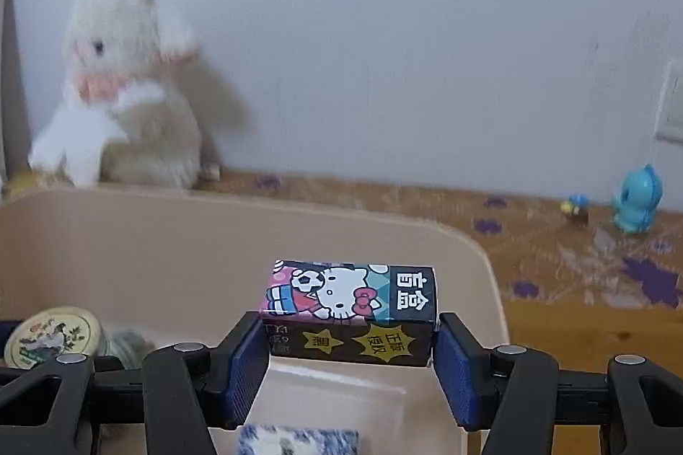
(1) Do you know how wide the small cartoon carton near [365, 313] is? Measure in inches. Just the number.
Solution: 1.0
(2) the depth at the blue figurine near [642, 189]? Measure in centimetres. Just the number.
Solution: 49.2
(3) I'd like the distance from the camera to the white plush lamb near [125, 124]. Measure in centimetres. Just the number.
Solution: 43.4
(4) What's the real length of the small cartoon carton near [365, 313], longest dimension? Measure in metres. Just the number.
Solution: 0.044
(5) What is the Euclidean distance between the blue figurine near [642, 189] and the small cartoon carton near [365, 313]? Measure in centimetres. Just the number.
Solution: 46.3
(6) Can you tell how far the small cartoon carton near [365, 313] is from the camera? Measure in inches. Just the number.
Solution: 5.2
